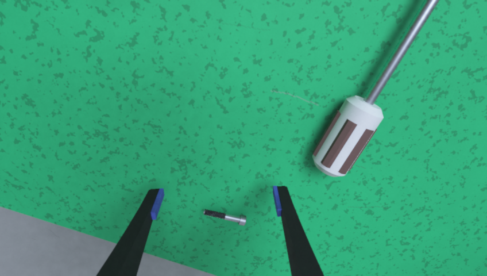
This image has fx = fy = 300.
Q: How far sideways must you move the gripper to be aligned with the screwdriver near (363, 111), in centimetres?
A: 6.9 centimetres to the right
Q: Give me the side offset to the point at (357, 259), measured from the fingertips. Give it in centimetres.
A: 9.3 centimetres to the right
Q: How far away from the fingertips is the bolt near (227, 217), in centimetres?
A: 3.3 centimetres
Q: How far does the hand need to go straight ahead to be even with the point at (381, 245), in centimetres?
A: 1.7 centimetres
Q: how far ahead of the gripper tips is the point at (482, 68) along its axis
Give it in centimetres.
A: 1.6 centimetres
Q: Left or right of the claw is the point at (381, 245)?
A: Right
